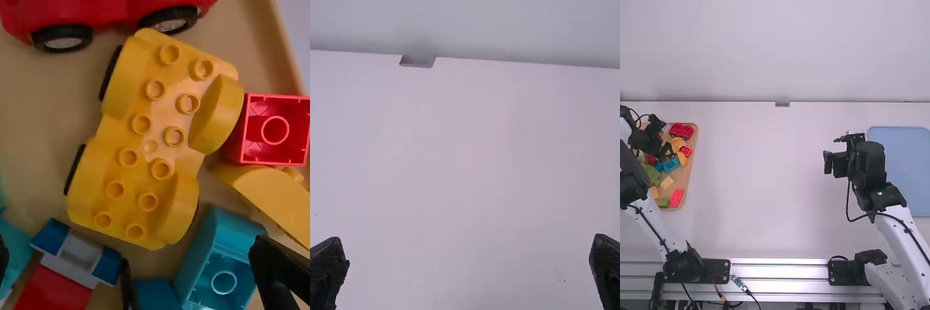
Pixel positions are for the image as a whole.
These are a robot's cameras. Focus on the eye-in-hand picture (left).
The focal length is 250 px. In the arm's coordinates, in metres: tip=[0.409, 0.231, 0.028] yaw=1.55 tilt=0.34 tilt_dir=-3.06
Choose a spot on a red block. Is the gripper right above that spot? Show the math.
Red block: pixel (275, 133)
Spot straight below the gripper: (129, 225)
Gap right in the image ~ 0.069 m
Gap up in the image ~ 0.042 m
Image right, in the arm's axes = (cos(yaw), sin(yaw)) = (cos(1.55), sin(1.55)) = (0.021, 1.000)
Image up, in the arm's axes = (-sin(yaw), cos(yaw)) = (-1.000, 0.021)
Move = gap right * image right + gap up * image up = 0.069 * (0.021, 1.000) + 0.042 * (-1.000, 0.021) = (-0.041, 0.070) m
Goal = tip + move = (0.409, 0.231) + (-0.041, 0.070) = (0.368, 0.301) m
Length of the move = sqrt((-0.041)**2 + 0.070**2) = 0.081 m
Lined up (within 0.02 m)? 0.081 >= 0.02, so no
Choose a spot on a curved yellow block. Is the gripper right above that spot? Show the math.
Curved yellow block: pixel (282, 201)
Spot straight below the gripper: (129, 225)
Gap right in the image ~ 0.068 m
Gap up in the image ~ 0.012 m
Image right, in the arm's axes = (cos(yaw), sin(yaw)) = (cos(1.55), sin(1.55)) = (0.021, 1.000)
Image up, in the arm's axes = (-sin(yaw), cos(yaw)) = (-1.000, 0.021)
Move = gap right * image right + gap up * image up = 0.068 * (0.021, 1.000) + 0.012 * (-1.000, 0.021) = (-0.011, 0.068) m
Goal = tip + move = (0.409, 0.231) + (-0.011, 0.068) = (0.398, 0.299) m
Length of the move = sqrt((-0.011)**2 + 0.068**2) = 0.069 m
Lined up (within 0.02 m)? 0.069 >= 0.02, so no
